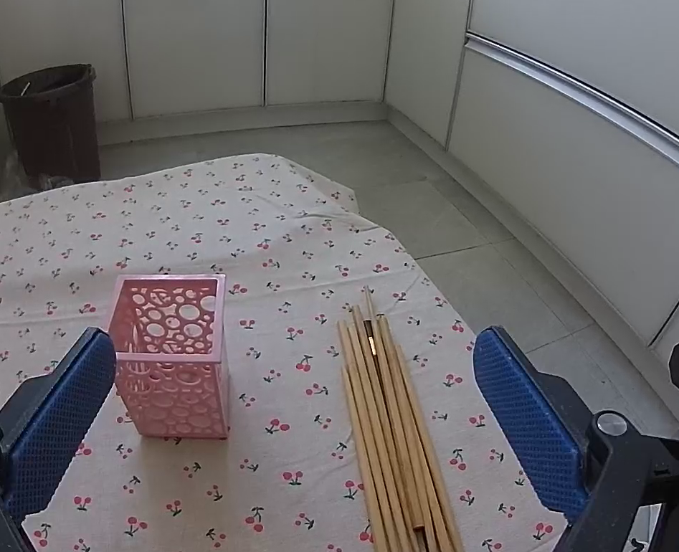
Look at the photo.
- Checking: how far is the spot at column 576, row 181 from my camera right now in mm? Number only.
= 728
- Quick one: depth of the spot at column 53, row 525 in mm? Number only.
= 219
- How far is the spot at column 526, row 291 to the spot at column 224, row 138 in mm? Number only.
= 935
